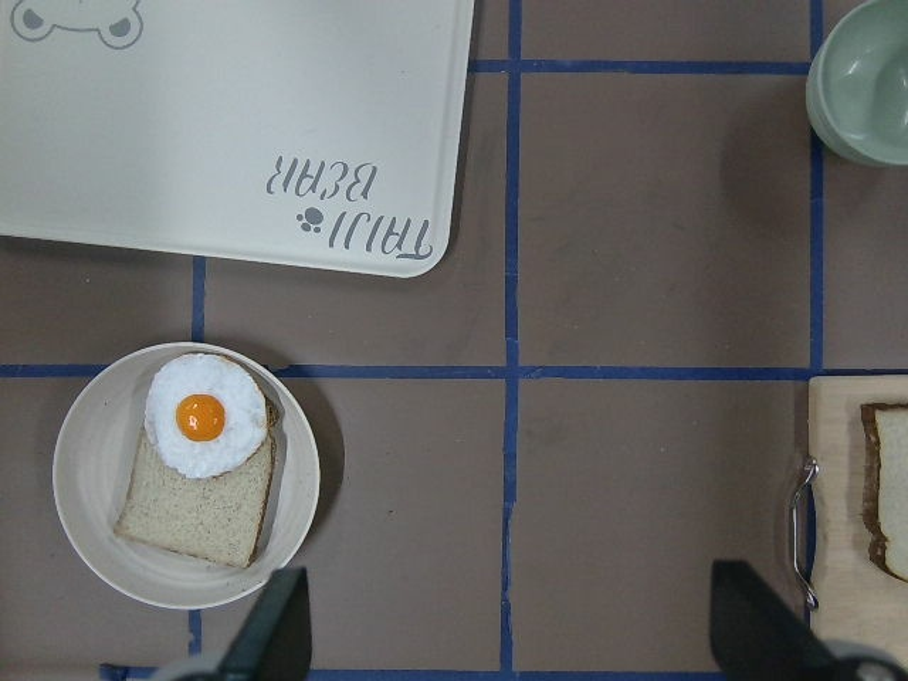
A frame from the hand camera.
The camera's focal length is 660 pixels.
Current distance from fingertips to the bread seen at (884,422)? Answer in a sentence. Distance from the claw tips to the bread seen at (884,422) is estimated at 446 mm.
Given the gripper's current pointing direction, how far ahead of the fingertips is the plate seen at (100,433)? Answer in a sentence. In the pointing direction, the distance still to close between the jaws and the plate seen at (100,433) is 341 mm.
how far sideways is the plate seen at (100,433) from the tool tip
Answer in a sentence. The lateral offset of the plate seen at (100,433) from the gripper fingertips is 287 mm to the left.
